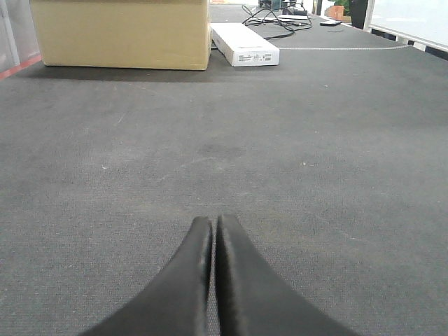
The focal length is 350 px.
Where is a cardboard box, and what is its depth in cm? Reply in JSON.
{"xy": [155, 34], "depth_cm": 92.5}
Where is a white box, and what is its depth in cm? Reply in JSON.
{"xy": [234, 47], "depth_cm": 104.1}
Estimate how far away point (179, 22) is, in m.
0.911
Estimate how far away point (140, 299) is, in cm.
6.8
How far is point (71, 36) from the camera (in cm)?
93.1
